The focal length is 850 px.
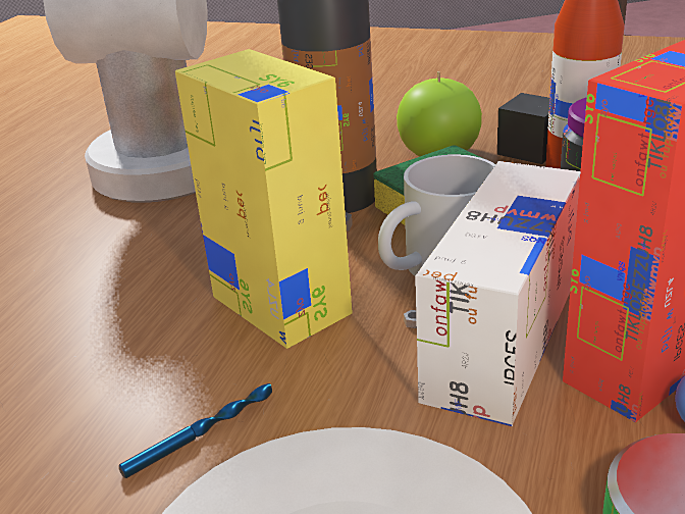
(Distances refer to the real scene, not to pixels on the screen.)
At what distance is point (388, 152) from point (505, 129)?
12.1 cm

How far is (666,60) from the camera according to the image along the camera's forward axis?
459mm

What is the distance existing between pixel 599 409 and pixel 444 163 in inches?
9.51

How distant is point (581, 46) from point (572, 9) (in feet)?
0.106

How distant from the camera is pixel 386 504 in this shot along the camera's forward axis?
1.514 ft

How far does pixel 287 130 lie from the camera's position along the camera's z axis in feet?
1.725

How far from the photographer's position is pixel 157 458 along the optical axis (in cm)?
50.4

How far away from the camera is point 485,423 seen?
1.697 feet

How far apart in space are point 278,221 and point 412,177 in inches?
6.10

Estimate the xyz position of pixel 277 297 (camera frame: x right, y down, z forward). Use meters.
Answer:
(-0.044, 0.027, 0.577)

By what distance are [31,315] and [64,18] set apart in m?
0.265

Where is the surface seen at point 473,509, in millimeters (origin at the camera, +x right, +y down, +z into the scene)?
(69, 133, 445)

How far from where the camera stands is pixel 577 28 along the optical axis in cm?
72.7

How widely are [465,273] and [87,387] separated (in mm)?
270

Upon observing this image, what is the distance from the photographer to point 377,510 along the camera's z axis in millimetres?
459

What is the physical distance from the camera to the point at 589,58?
73.4 centimetres

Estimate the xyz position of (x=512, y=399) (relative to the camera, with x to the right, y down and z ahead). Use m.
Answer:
(0.101, 0.084, 0.502)

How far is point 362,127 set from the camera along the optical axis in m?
0.734
